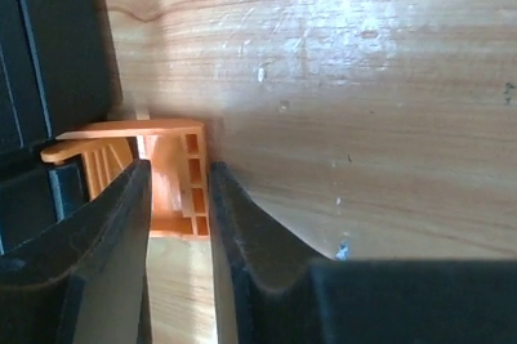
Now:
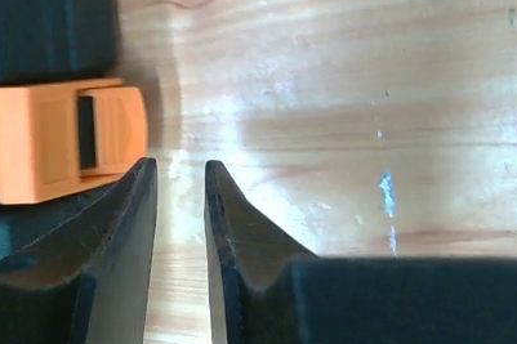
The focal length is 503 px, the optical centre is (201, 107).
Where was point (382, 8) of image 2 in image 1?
[349, 55]
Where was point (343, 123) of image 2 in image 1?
[300, 180]
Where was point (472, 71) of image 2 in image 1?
[452, 152]
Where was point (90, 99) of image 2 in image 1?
moved
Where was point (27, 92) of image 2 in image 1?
moved
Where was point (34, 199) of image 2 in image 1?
moved
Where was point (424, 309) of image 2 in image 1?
on the gripper
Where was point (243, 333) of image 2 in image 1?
on the gripper
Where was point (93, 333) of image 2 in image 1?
on the gripper
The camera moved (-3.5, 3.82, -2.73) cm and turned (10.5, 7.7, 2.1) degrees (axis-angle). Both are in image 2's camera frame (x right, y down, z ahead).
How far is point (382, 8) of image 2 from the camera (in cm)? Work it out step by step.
Same point in image 1: (349, 55)
Lens distortion: small
With the camera's turn undone = (349, 55) rotated by (-10.5, -7.7, -2.1) degrees = (277, 144)
Parallax in y = 144 - 8 = 136 px
Pixels from centre = 144 - 107 = 37 px
Depth = (focal length × move down - pixels from centre × move ahead) / parallax = (503 × 3.82 - 37 × (-2.73)) / 136 = (1921.46 - (-101.01)) / 136 = 2022.47 / 136 = 14.9 cm
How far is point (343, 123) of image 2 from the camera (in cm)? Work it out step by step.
Same point in image 1: (300, 180)
Lens distortion: small
With the camera's turn undone = (300, 180) rotated by (-10.5, -7.7, -2.1) degrees = (238, 273)
Parallax in y = 273 - 123 = 150 px
Pixels from centre = 273 - 107 = 166 px
Depth = (focal length × move down - pixels from centre × move ahead) / parallax = (503 × 3.82 - 166 × (-2.73)) / 150 = (1921.46 - (-453.18)) / 150 = 2374.64 / 150 = 15.8 cm
